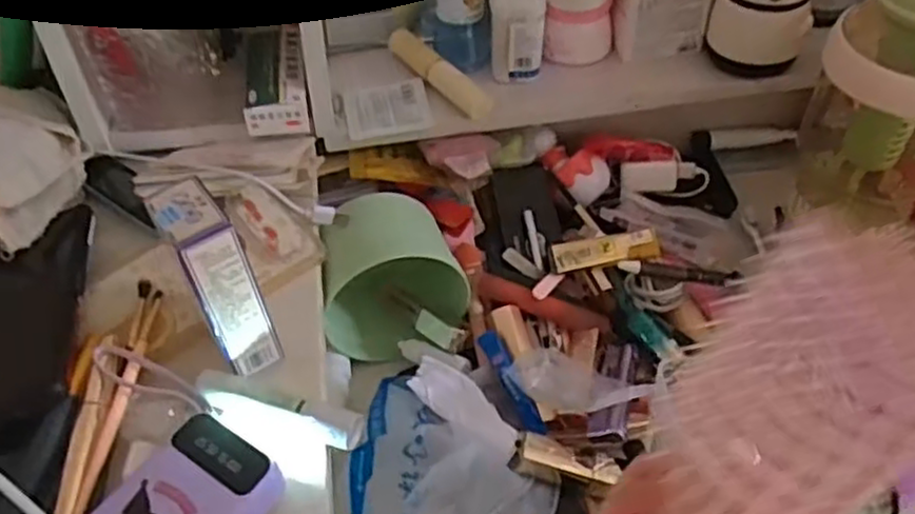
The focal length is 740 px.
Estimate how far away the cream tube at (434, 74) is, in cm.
61.0
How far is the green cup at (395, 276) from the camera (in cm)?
54.0
